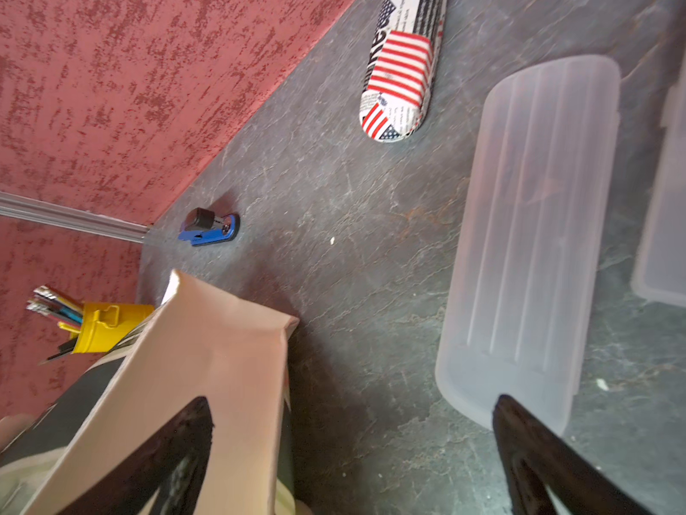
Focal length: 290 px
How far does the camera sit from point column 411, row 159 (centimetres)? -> Around 26.4 cm.
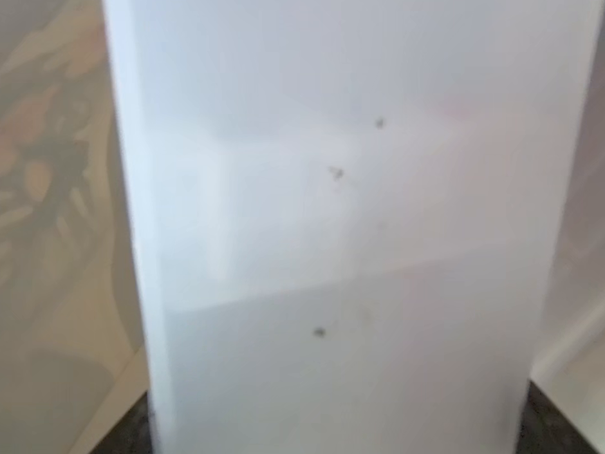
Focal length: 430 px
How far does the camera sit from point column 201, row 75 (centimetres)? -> Around 5.1 cm.
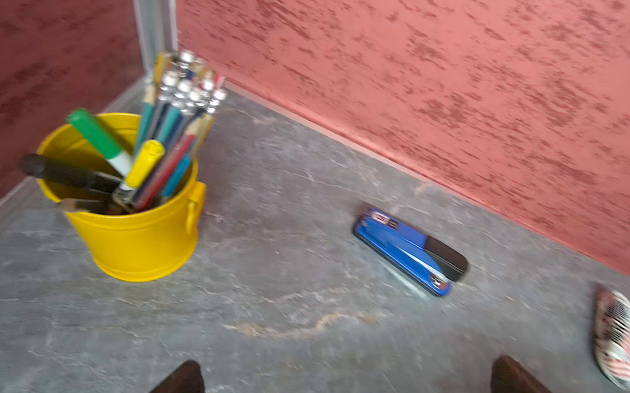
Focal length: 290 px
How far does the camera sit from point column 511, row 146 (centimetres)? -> Around 44.1 cm.
